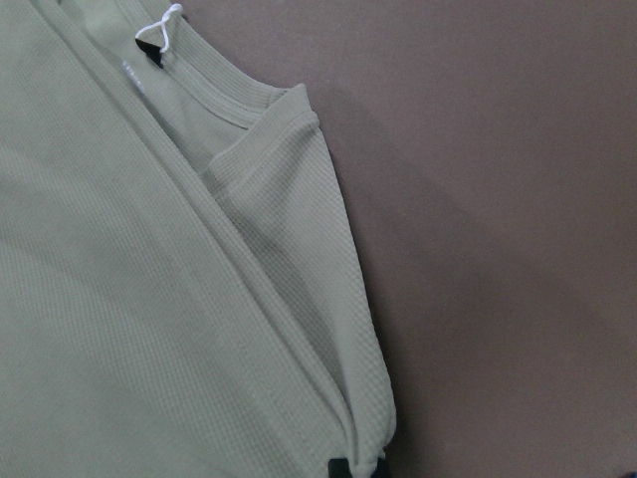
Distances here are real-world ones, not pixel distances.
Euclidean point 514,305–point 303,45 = 168 millimetres
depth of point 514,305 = 212 millimetres
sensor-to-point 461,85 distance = 228 millimetres
